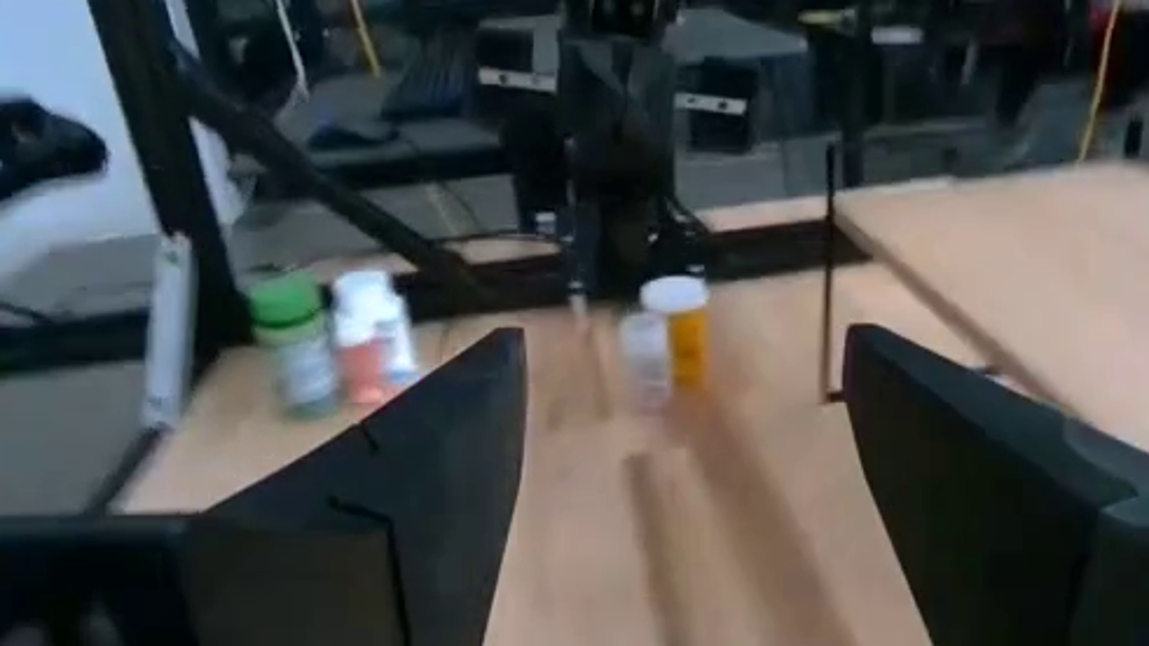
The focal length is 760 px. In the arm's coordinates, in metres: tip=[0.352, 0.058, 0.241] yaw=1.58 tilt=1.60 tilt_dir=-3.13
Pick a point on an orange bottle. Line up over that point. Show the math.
Orange bottle: pixel (677, 331)
Where the gripper would land: below the picture
Error right in the picture ~ 0.007 m
Error up in the picture ~ 0.376 m
Picture right, in the arm's axes = (cos(yaw), sin(yaw)) = (cos(1.58), sin(1.58)) = (-0.009, 1.000)
Picture up, in the arm's axes = (-sin(yaw), cos(yaw)) = (-1.000, -0.009)
Move = error right * picture right + error up * picture up = 0.007 * (-0.009, 1.000) + 0.376 * (-1.000, -0.009) = (-0.376, 0.004) m
Target = tip + move = (0.352, 0.058) + (-0.376, 0.004) = (-0.024, 0.062) m
Distance to move = sqrt((-0.376)**2 + 0.004**2) = 0.376 m
Already lined up (within 0.02 m)? 0.376 >= 0.02, so no
